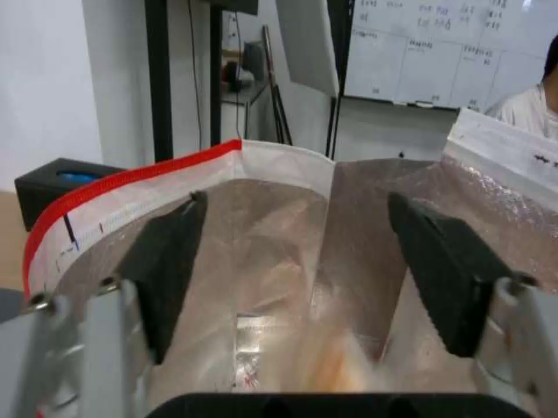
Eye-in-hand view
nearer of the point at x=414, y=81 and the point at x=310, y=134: the point at x=414, y=81
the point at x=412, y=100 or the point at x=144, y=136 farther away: the point at x=412, y=100
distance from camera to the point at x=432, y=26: 2.19 metres
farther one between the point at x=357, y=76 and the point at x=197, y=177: the point at x=357, y=76
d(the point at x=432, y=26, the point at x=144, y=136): 2.27 metres
